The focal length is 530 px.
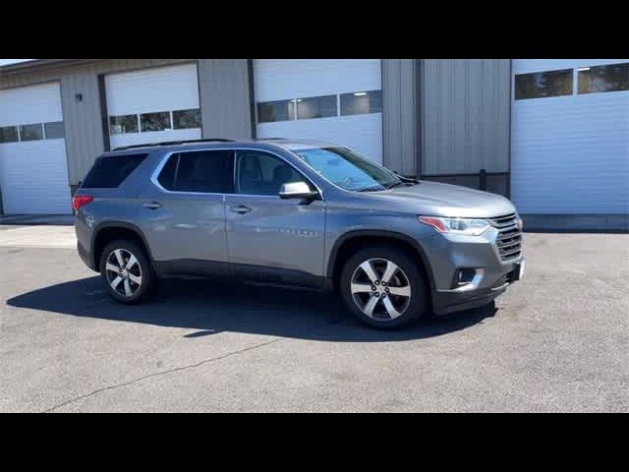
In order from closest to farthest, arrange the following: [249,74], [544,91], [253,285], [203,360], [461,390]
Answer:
[461,390]
[203,360]
[253,285]
[544,91]
[249,74]

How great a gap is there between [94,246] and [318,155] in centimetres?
303

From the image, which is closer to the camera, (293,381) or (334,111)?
(293,381)

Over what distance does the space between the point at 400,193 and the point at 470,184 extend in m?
8.61

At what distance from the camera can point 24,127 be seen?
19062mm

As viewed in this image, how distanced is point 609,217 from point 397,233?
30.2ft

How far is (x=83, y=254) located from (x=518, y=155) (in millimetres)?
10449

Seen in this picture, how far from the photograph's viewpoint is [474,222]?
4.71m

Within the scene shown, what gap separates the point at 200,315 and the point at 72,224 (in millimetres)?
11509

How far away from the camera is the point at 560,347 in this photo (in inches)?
173

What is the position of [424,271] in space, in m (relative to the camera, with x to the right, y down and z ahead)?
(1.00, 0.33, 4.83)

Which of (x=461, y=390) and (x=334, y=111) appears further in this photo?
(x=334, y=111)

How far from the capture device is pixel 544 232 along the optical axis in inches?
410

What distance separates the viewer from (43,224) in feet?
52.5

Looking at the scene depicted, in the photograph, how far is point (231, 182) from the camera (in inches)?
224

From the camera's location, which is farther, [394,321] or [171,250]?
[171,250]

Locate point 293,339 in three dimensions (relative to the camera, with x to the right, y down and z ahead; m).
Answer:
(-0.19, 0.95, 4.87)

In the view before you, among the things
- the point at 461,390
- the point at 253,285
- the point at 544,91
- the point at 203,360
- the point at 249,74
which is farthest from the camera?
the point at 249,74

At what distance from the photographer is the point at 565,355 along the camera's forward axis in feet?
13.9

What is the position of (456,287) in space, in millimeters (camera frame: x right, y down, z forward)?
(1253, 455, 4680)

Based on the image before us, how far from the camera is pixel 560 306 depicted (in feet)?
18.2

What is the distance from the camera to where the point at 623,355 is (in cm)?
417

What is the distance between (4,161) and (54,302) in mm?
15788
